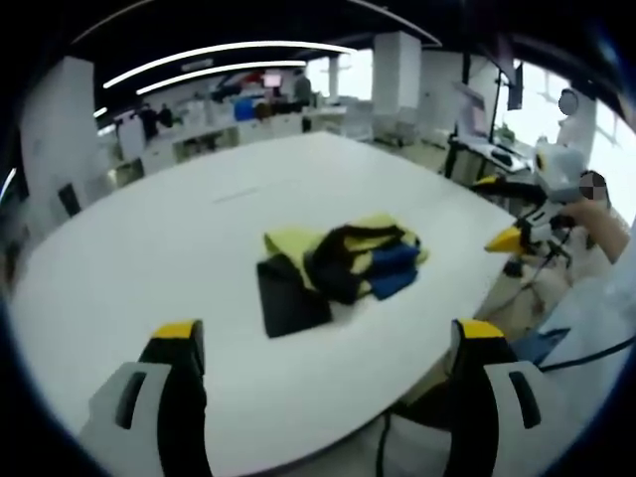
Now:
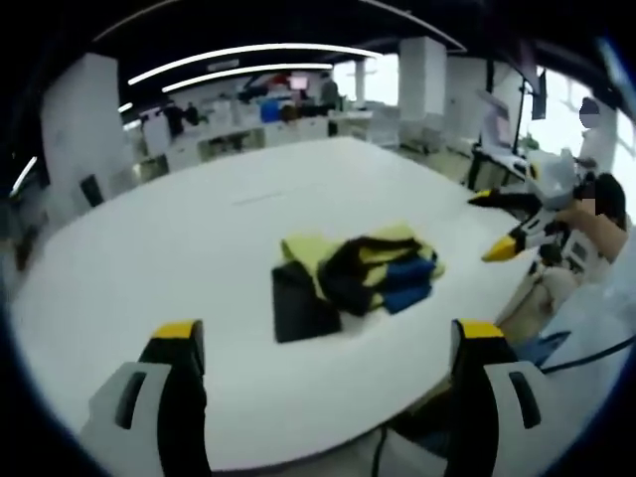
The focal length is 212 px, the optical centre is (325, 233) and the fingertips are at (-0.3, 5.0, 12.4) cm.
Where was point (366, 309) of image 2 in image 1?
[354, 297]
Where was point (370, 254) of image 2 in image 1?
[354, 243]
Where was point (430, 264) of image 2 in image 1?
[414, 250]
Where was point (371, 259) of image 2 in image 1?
[355, 247]
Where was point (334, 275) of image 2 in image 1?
[321, 265]
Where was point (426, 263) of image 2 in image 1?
[410, 249]
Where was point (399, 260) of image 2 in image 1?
[383, 247]
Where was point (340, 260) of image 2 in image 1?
[325, 249]
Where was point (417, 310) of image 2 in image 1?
[405, 296]
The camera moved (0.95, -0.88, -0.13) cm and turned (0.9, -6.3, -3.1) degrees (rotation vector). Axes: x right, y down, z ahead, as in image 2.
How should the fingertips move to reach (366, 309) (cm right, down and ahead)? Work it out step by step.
In image 1: (354, 297)
Lens distortion: small
Corrected for the turn = (354, 297) rotated by (-0.9, 6.3, 3.1) degrees = (375, 304)
Shift in x = 375 − 366 = 9 px, too small to triangulate
Depth ≈ 26.6 cm
Right of the camera ≈ 5.4 cm
Down from the camera ≈ 10.1 cm
Offset = (right, down, depth) − fingertips = (5.4, 10.1, 26.6) − (-0.3, 5.0, 12.4) = (5.7, 5.1, 14.2) cm
If I closed now, would that point be between the fingertips? no
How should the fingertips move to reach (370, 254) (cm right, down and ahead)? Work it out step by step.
In image 1: (354, 243)
Lens distortion: small
Corrected for the turn = (354, 243) rotated by (-0.9, 6.3, 3.1) degrees = (378, 249)
Shift in x = 378 − 370 = 8 px, too small to triangulate
Depth ≈ 31.8 cm
Right of the camera = (x − centre x) × depth ÷ focal length = (370 − 325) × 31.8 ÷ 212 = 6.8 cm
Down from the camera = (y − centre y) × depth ÷ focal length = (254 − 233) × 31.8 ÷ 212 = 3.2 cm
Offset = (right, down, depth) − fingertips = (6.8, 3.2, 31.8) − (-0.3, 5.0, 12.4) = (7.1, -1.8, 19.4) cm
If I closed now, would that point be between the fingertips? no
